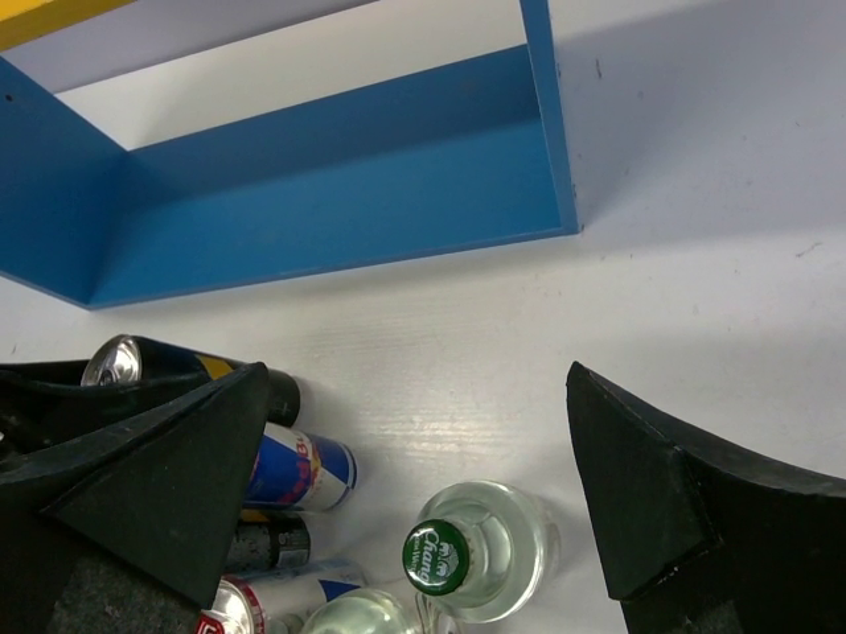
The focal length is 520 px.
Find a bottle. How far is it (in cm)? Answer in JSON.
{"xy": [480, 551], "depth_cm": 20.3}
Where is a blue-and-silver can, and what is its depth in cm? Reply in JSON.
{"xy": [304, 472], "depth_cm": 32.8}
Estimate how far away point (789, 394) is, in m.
0.323
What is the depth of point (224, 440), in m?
0.119
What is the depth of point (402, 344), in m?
0.419
